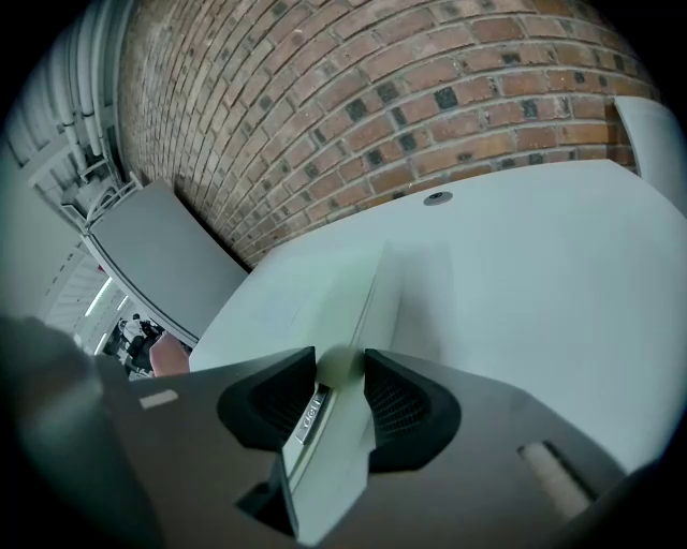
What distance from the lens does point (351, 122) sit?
29.1 cm

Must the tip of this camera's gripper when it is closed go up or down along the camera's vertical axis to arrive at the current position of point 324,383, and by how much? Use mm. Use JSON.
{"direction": "down", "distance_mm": 23}

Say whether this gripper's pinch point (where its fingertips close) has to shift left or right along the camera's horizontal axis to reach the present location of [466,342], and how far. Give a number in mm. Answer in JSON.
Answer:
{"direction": "right", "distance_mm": 113}

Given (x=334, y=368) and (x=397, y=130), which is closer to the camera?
(x=334, y=368)

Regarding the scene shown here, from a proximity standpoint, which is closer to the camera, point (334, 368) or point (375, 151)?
point (334, 368)

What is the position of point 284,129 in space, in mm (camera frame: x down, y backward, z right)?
(-387, -339, -153)

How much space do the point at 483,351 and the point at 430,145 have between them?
390mm

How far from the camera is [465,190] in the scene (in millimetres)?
250

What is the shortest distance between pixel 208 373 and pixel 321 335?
3.29 inches

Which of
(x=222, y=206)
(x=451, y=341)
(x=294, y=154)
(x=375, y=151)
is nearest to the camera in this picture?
(x=451, y=341)

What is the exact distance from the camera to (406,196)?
14.36 inches

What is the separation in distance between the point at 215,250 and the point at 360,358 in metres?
1.064

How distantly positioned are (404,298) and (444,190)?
0.274 metres

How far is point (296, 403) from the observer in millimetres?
78

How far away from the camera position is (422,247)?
0.722 ft

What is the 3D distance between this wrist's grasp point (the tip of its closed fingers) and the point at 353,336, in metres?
0.018

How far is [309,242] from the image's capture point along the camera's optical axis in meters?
0.508

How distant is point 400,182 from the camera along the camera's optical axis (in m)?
0.363

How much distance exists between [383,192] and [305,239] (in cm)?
30.6

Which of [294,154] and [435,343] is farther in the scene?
[294,154]

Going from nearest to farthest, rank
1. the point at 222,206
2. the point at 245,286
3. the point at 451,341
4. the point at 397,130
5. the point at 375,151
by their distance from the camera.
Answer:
the point at 451,341 < the point at 397,130 < the point at 375,151 < the point at 245,286 < the point at 222,206

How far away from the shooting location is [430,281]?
17.5 cm

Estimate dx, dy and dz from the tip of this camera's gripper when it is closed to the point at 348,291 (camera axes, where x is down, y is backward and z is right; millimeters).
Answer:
(-37, -33, 13)

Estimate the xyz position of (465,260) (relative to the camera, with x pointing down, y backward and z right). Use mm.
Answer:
(-15, -164, 146)

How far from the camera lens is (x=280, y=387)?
0.065 m

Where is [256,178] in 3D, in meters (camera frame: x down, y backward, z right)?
(-0.337, -0.493, -0.307)

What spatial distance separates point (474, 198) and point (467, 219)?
2.56 inches
